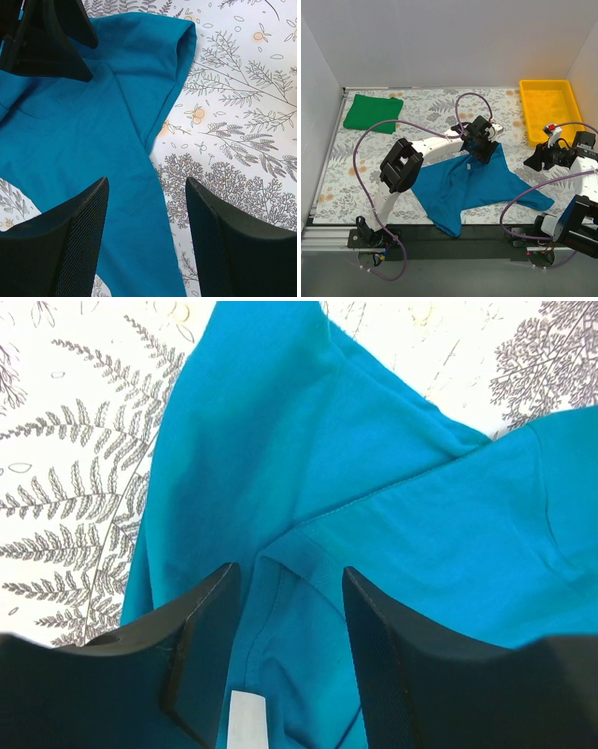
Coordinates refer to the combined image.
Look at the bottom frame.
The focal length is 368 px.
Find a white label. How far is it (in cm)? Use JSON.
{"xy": [248, 716], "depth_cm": 17.7}
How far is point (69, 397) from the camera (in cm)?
14.2
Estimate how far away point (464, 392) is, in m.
0.176
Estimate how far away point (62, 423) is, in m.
0.144
